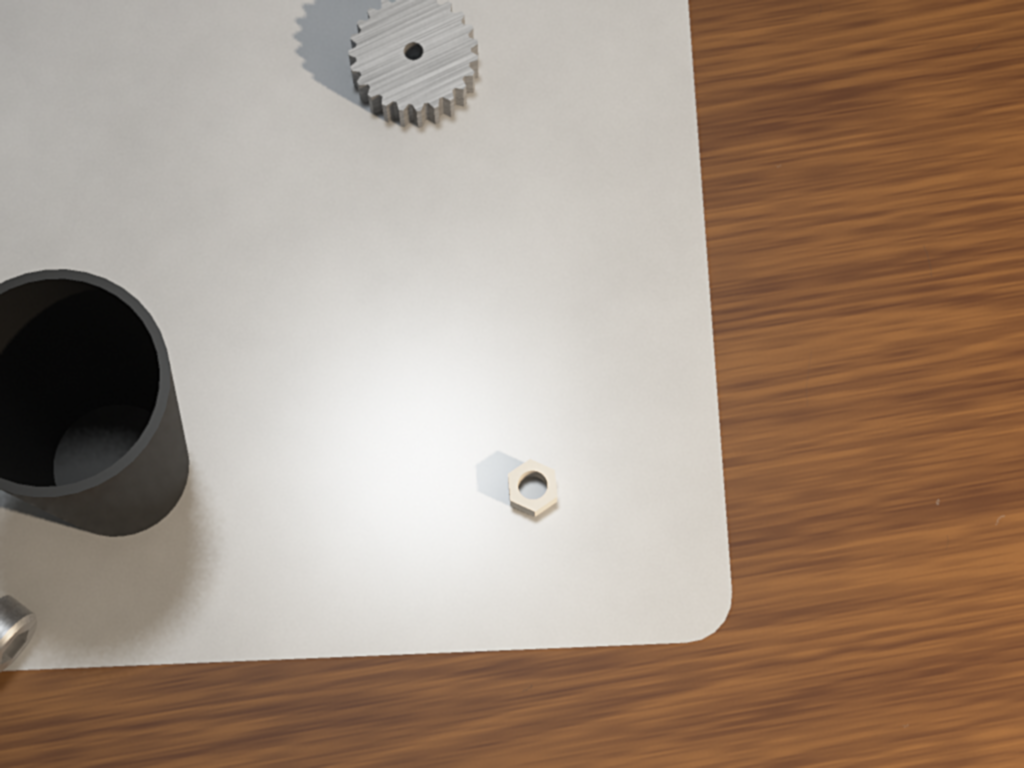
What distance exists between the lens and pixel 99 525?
638mm

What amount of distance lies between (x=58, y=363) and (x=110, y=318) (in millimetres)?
42

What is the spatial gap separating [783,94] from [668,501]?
0.159m

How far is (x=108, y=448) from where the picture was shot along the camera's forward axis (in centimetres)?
67.6

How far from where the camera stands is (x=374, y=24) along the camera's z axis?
709 millimetres

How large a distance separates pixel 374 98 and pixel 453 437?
126 mm

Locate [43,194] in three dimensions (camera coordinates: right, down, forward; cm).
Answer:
(-16.8, -6.8, 70.6)

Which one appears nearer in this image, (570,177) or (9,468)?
(9,468)

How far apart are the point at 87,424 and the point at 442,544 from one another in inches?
5.08

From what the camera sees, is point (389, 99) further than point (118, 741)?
Yes

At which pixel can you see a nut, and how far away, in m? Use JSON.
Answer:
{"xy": [536, 472], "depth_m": 0.672}

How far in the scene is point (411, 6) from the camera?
711 millimetres

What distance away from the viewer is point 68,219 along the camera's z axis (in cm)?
70.4

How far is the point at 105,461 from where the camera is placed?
2.214 feet

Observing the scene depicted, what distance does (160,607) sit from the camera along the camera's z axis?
2.181 ft

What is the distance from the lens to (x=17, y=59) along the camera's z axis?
72.1cm

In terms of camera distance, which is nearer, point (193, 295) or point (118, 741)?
point (118, 741)

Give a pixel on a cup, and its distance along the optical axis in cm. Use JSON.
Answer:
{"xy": [87, 404], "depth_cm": 67.4}

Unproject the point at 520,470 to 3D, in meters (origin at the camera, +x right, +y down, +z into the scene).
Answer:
(0.003, 0.029, 0.670)
